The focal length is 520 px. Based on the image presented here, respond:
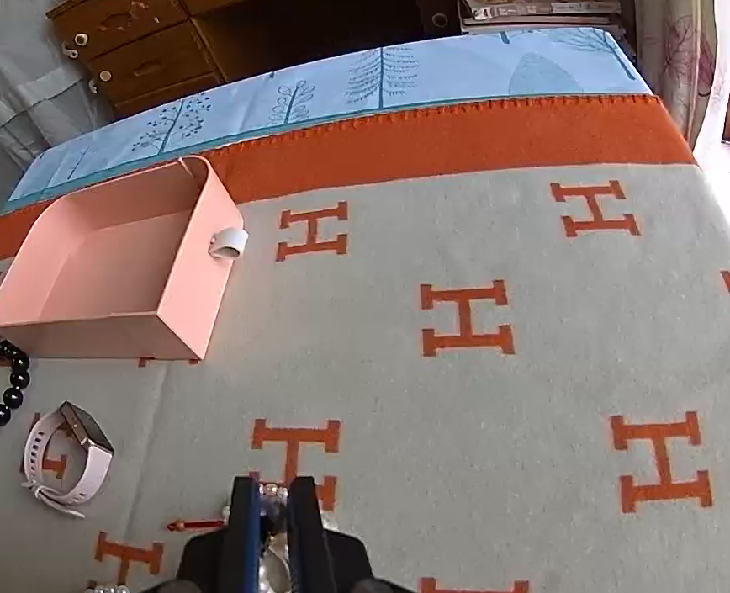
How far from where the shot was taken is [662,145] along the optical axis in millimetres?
298

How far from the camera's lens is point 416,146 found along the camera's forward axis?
34.7cm

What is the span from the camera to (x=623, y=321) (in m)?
0.236

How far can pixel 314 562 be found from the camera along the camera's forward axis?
0.081 m

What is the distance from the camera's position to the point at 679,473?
187 mm

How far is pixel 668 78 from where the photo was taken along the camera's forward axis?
1.846 feet

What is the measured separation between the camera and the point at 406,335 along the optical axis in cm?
26.2

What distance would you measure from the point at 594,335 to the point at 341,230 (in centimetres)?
16.1

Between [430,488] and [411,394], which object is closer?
[430,488]

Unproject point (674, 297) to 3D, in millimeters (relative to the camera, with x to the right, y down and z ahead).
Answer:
(165, -5, 236)

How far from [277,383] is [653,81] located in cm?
67.3

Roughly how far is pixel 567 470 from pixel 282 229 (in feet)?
0.734

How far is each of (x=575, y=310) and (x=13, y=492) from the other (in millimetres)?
352

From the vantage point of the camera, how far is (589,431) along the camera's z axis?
0.687 feet

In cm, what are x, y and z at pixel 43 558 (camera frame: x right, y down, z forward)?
(-18.2, 15.0, 22.6)

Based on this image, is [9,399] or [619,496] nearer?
[619,496]

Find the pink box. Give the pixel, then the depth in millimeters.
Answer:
(110,283), 346 millimeters

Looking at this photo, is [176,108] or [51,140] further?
[51,140]
